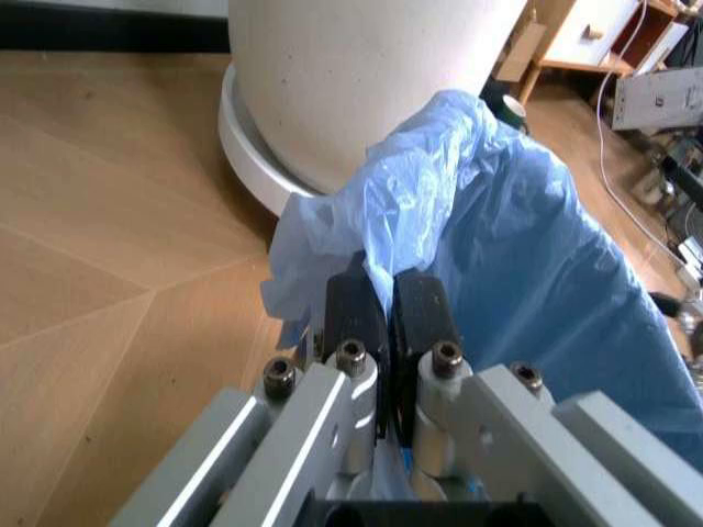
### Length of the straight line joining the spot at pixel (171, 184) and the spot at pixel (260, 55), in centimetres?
About 25 centimetres apart.

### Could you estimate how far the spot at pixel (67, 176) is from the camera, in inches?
Estimated at 20 inches.

